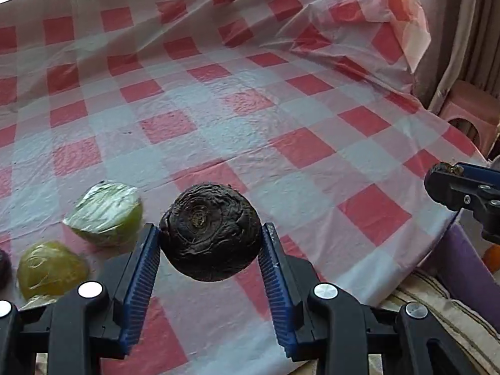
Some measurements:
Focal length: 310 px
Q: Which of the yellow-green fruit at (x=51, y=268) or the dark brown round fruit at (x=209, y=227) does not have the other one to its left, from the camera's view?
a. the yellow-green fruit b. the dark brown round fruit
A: a. the yellow-green fruit
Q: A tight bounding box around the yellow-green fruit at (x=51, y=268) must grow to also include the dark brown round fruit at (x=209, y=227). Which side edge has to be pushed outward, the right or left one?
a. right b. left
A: a. right
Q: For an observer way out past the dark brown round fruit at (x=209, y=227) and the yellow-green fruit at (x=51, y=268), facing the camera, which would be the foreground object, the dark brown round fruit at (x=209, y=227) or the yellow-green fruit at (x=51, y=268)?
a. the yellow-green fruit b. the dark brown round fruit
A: a. the yellow-green fruit
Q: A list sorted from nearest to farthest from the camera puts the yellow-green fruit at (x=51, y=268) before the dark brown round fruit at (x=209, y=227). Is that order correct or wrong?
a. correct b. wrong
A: b. wrong
